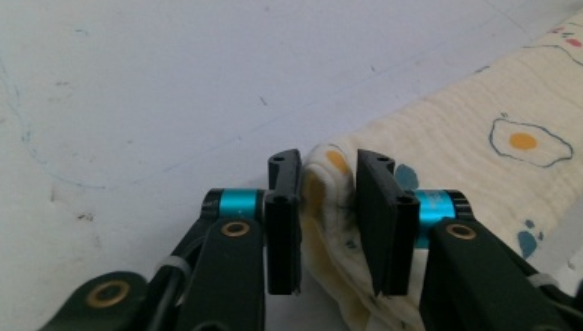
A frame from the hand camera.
> Checking: how far is the spot at (x=550, y=110) from my camera right now (inches)?
Around 5.6 inches.
> Checking: how far is the spot at (x=197, y=20) from my camera right now (inches)?
Around 7.0 inches.
> Checking: how far is the spot at (x=209, y=75) from my camera right now (inches)?
Around 6.2 inches.
> Checking: how far is the spot at (x=205, y=191) from my camera right now (inches)?
Around 5.0 inches.
> Checking: how far is the spot at (x=137, y=242) from my camera right now (inches)?
Around 4.5 inches.
> Checking: how far is the spot at (x=117, y=261) from my camera right now (inches)?
Around 4.3 inches.
> Tell me the distance between the spot at (x=550, y=110) and the spot at (x=205, y=191). Measure in inches.
Around 6.0 inches.
